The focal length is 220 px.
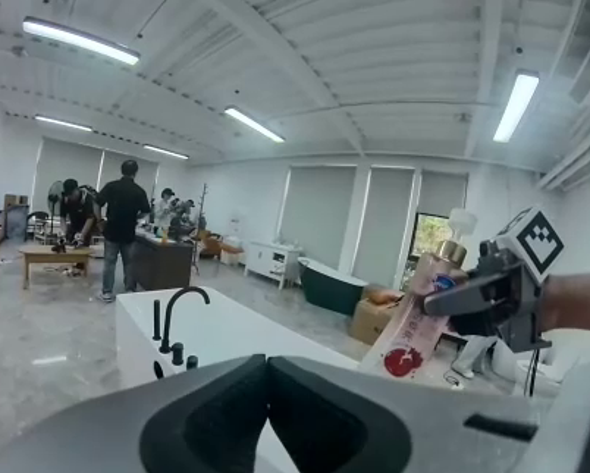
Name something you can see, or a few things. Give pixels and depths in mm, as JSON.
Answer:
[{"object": "tub", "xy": [232, 328], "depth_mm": 1499}, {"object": "bottle", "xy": [416, 328], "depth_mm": 231}]

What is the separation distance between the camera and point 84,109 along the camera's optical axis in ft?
9.64

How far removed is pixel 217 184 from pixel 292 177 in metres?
2.44

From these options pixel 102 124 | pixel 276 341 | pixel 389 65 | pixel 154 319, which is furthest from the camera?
pixel 102 124

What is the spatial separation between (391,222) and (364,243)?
627 mm

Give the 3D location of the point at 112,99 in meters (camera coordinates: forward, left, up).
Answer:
(2.793, 3.110, 2.504)

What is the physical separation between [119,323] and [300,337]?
118.6 centimetres

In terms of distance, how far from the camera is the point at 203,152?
5.67 m

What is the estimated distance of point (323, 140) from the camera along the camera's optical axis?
4.37 metres

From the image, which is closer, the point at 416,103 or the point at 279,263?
the point at 416,103

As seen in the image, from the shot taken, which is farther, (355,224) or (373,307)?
(355,224)

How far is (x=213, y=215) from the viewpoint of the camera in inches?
243.46

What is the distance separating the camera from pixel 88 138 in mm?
3959

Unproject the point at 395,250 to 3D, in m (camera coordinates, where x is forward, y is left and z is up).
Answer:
(3.968, -1.860, -0.243)

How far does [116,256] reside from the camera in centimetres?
208.0

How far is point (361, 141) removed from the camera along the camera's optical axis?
13.024ft

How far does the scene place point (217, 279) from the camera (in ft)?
13.64

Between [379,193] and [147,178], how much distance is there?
21.360ft
